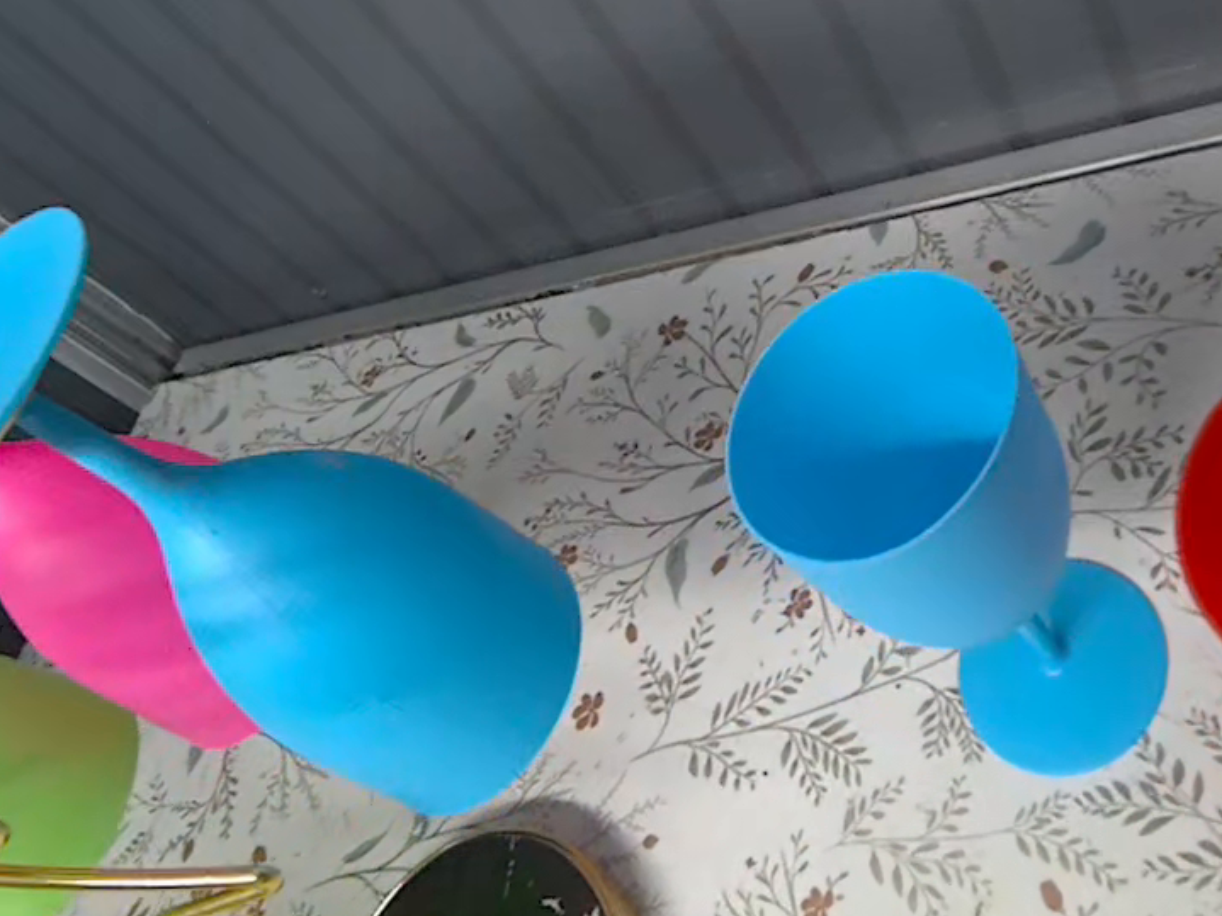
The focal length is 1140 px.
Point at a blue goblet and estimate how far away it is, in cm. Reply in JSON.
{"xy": [894, 446], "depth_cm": 35.2}
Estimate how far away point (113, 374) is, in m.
0.910
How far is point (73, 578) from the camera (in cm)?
34.3
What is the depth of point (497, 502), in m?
0.611
